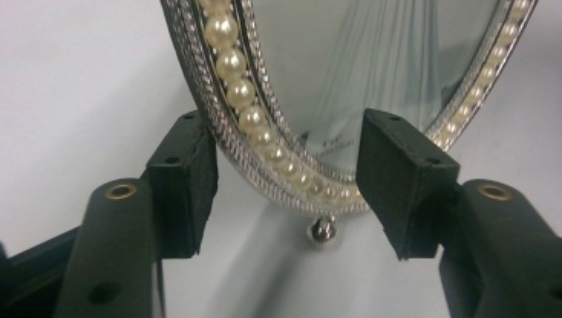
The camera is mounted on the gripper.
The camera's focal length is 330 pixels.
Work out how far the point at (518, 181) is from the camera's viewpoint. -> Somewhere near 0.164 metres.
how far apart the point at (518, 181) and the point at (228, 68) -> Just about 0.157 metres.
Depth check: is the point at (228, 68) in front of the point at (31, 181) from the camera's point of view? Answer yes or no. -> yes
Check whether the point at (530, 136) lies at a greater depth than the point at (144, 149). Answer yes or no. -> yes
I need to know which is nearer the camera, the point at (261, 51) or the point at (39, 69). -> The point at (261, 51) is nearer the lens.
